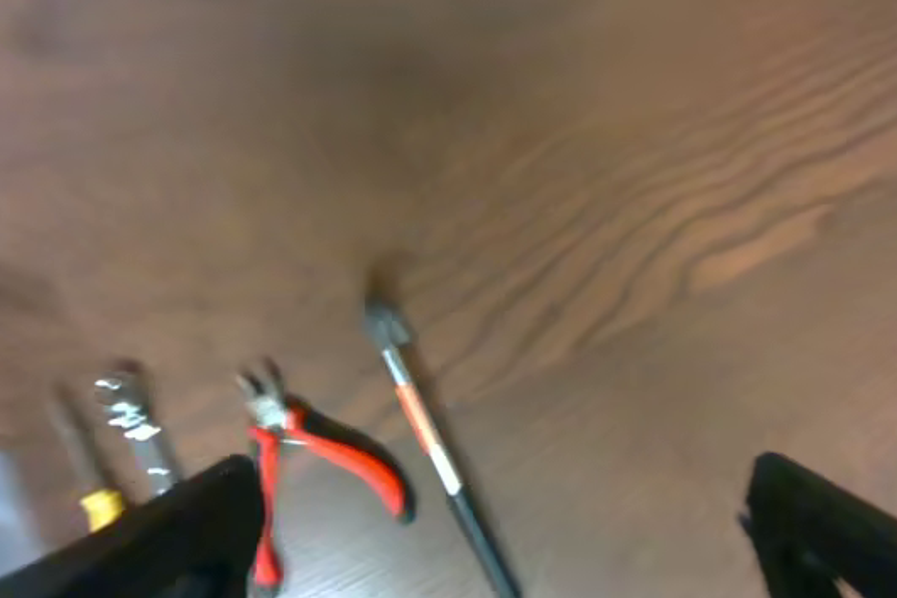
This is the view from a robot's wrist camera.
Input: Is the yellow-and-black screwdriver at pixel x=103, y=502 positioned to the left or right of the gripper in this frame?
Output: Left.
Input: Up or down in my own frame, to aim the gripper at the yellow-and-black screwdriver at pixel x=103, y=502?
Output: Down.
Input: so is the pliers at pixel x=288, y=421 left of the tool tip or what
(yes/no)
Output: Yes.
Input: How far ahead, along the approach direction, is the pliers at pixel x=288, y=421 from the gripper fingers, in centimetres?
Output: 15.0 centimetres.
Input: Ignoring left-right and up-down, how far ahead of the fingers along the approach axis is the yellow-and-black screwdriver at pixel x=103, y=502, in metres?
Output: 0.117 metres.
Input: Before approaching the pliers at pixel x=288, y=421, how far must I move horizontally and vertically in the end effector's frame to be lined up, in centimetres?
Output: 10.4 centimetres to the left / 9.7 centimetres down.
